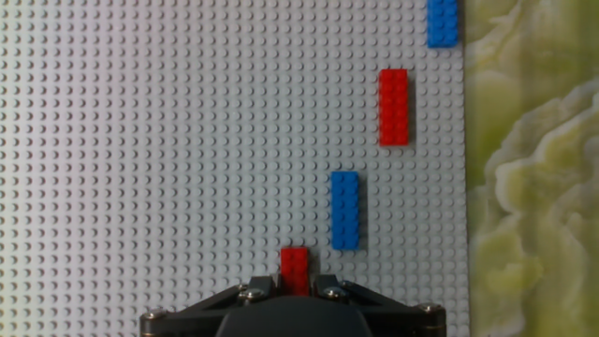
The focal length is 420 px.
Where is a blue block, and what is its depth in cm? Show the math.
Position in the image: (343, 179)
Edge pixels: (344, 171), (344, 249)
Span in pixels = 249 - 171 = 78 px
Actual span ≈ 4.7 cm
Depth = focal length * actual span / span in pixels = 420 * 4.7 / 78 = 25.3 cm
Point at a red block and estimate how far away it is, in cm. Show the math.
Position in the image: (391, 76)
Edge pixels: (393, 69), (393, 145)
Span in pixels = 145 - 69 = 76 px
Actual span ≈ 4.7 cm
Depth = focal length * actual span / span in pixels = 420 * 4.7 / 76 = 26.0 cm
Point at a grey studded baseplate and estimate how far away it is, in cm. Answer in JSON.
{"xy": [188, 107], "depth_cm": 26.4}
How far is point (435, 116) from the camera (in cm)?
27.0
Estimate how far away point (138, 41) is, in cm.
26.4
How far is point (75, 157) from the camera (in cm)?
26.0
